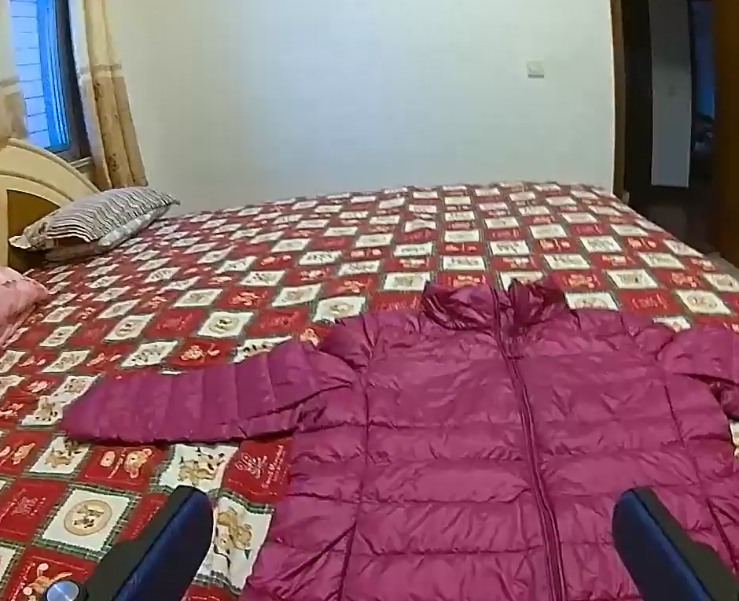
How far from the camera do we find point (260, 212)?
1.551 meters

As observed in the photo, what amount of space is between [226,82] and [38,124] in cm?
98.4

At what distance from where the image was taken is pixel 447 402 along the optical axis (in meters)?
0.476

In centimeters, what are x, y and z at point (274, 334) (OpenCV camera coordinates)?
(-14.1, 4.9, 71.3)

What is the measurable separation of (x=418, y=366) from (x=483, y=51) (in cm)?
217.0

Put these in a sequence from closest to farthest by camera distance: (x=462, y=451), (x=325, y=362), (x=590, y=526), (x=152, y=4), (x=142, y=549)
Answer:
(x=142, y=549) < (x=590, y=526) < (x=462, y=451) < (x=325, y=362) < (x=152, y=4)

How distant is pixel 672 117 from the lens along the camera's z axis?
3553 mm

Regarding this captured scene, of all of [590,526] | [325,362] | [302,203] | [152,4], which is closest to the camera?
[590,526]

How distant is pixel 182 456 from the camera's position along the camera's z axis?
0.460 meters

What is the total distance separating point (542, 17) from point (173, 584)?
2654 millimetres

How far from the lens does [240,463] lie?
0.438m

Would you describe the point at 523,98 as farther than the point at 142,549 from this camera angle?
Yes

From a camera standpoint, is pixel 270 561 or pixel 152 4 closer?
pixel 270 561

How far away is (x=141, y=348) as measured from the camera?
2.355 feet

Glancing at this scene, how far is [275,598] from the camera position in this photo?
0.948ft

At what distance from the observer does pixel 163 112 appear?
7.601 feet

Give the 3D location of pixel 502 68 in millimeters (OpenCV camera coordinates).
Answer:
(645, -1192, 2198)

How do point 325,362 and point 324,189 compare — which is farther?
point 324,189

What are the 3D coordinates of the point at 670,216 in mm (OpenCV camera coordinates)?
(2336, -717, 3240)

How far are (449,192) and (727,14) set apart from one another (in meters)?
2.222

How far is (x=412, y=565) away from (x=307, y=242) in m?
0.890

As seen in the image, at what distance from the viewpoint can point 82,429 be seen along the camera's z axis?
1.581 ft

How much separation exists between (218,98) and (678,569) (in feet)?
8.661
